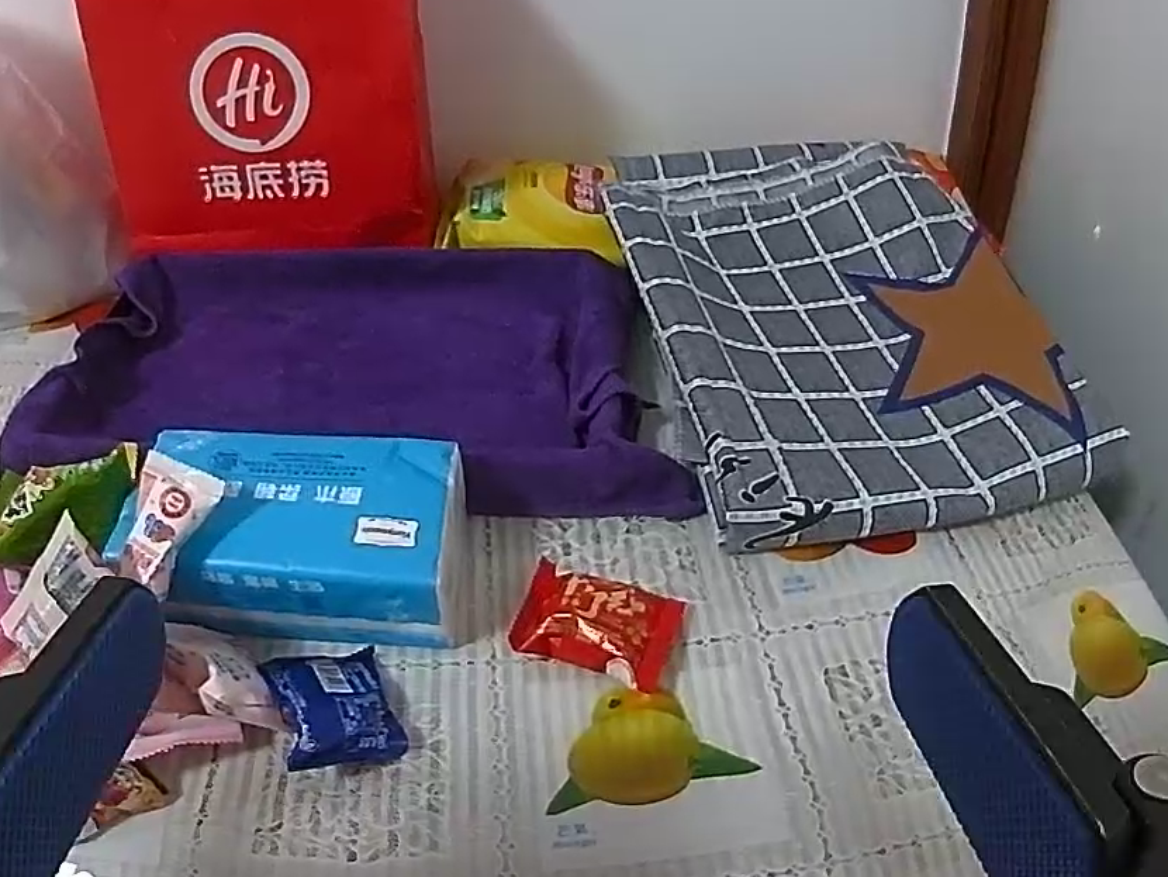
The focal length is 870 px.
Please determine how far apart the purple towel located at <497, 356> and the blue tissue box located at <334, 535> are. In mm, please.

210 millimetres

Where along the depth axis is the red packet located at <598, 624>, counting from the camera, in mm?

355 millimetres

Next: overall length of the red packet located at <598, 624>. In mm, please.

68 millimetres

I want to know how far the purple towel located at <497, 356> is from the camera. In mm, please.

541 millimetres

